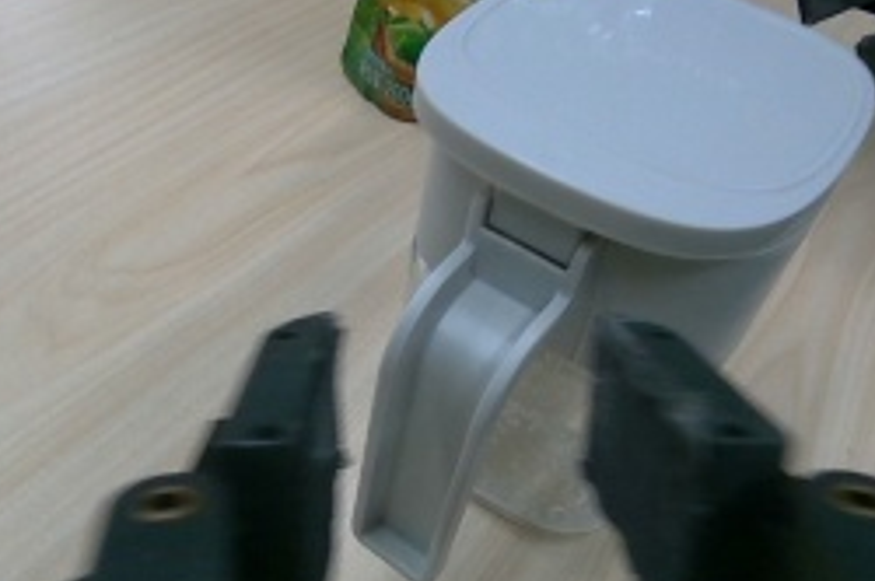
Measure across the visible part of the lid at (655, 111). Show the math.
Actual size: about 7.1 cm
Edges: (443, 30), (835, 180)
Apparent size = sqrt((835 - 443)^2 + (180 - 30)^2) = 420 px
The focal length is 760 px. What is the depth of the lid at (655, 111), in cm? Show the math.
Distance = focal length * actual size / apparent size = 760 * 7.1 / 420 = 12.8 cm
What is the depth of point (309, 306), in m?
0.246
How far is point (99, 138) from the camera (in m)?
0.294
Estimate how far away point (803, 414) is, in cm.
23.7
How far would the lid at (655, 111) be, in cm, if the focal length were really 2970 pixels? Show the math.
Distance = focal length * actual size / apparent size = 2970 * 7.1 / 420 = 50.2 cm
